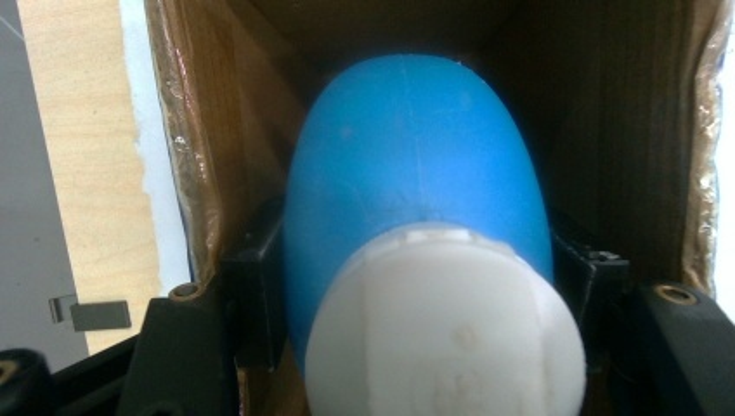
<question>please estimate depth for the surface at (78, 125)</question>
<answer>27 cm</answer>
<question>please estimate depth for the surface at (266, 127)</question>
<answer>9 cm</answer>
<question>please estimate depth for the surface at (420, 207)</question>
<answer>8 cm</answer>
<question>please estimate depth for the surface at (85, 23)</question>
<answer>26 cm</answer>
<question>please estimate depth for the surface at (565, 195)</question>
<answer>9 cm</answer>
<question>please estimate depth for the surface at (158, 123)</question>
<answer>25 cm</answer>
